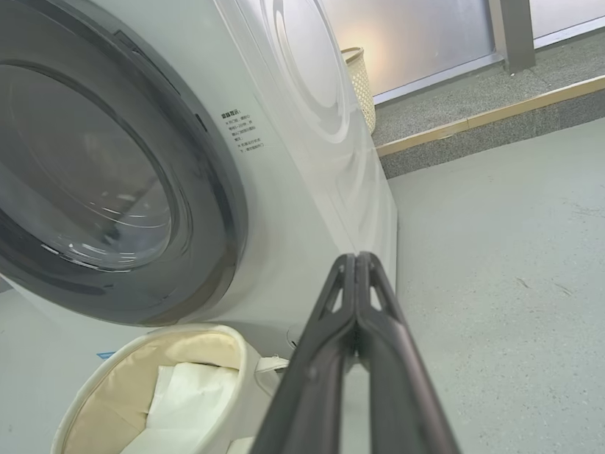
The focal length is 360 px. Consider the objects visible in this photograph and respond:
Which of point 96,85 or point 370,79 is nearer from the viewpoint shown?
point 96,85

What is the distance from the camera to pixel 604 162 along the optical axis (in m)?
0.78

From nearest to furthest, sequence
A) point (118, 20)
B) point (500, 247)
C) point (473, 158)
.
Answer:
point (118, 20) → point (500, 247) → point (473, 158)

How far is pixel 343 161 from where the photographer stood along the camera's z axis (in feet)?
1.97

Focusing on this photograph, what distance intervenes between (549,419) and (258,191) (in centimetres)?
50.1

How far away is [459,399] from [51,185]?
2.272ft

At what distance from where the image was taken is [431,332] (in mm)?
656

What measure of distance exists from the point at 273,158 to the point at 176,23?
164mm

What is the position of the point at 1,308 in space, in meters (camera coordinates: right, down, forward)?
(-1.359, 0.368, 1.818)

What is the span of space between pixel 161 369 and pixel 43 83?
489mm

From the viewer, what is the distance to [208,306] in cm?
56.2

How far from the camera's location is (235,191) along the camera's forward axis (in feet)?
1.46

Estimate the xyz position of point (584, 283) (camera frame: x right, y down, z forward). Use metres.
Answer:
(0.503, 0.104, 0.584)

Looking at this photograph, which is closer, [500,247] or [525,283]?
[525,283]

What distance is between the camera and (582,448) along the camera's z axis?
41.4cm

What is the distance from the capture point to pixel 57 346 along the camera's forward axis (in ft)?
4.17

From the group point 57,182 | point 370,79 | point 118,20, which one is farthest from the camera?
point 370,79

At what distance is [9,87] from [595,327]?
886mm

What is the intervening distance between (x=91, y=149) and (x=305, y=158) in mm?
287

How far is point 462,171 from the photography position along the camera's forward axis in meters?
1.03

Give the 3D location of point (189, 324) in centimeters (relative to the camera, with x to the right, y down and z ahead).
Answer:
(-18.7, 16.1, 64.3)

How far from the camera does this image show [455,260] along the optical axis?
768mm
